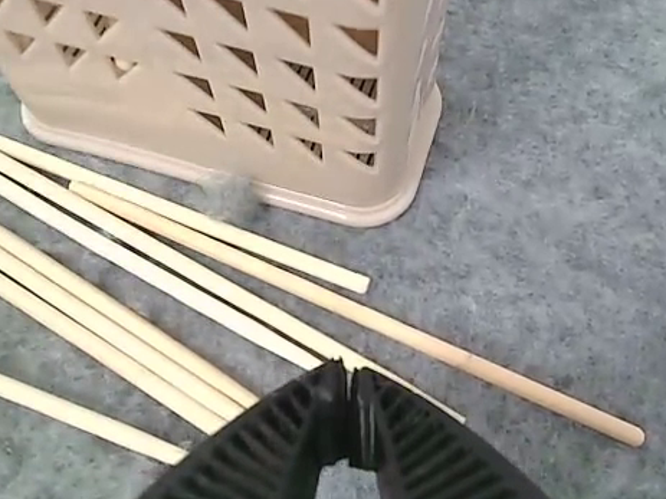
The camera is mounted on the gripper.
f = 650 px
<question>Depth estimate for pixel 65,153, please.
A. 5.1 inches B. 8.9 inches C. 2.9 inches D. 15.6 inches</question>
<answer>B</answer>
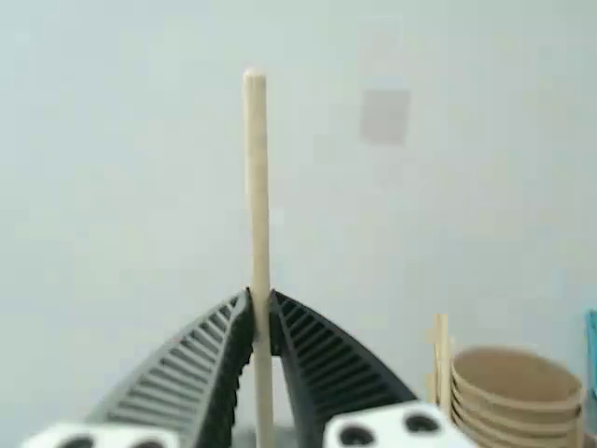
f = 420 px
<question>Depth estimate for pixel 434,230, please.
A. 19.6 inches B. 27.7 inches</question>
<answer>A</answer>
